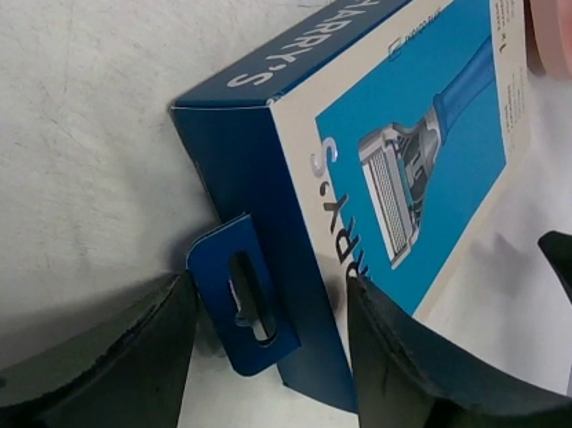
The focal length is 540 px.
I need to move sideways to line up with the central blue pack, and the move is 2.3 cm to the right.
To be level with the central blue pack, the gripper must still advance 2.9 cm.
